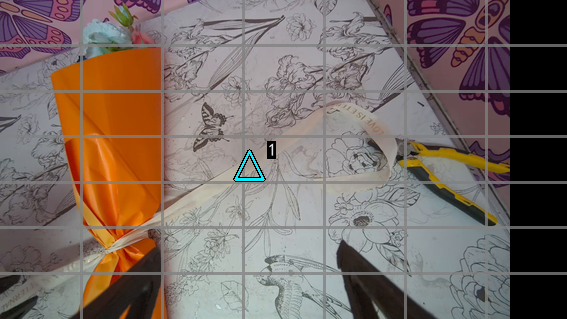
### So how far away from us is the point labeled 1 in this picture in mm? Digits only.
305

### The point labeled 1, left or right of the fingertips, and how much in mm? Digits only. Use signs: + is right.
1

